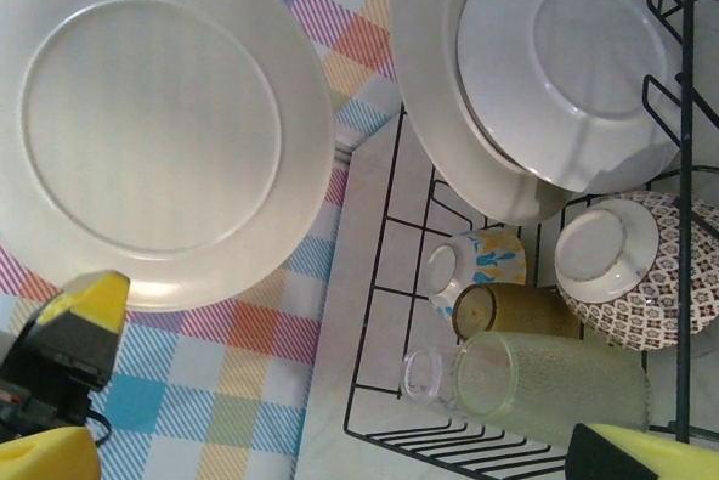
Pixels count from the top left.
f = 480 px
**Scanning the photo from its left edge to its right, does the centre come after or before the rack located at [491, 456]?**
Before.

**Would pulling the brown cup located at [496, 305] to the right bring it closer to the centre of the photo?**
No.

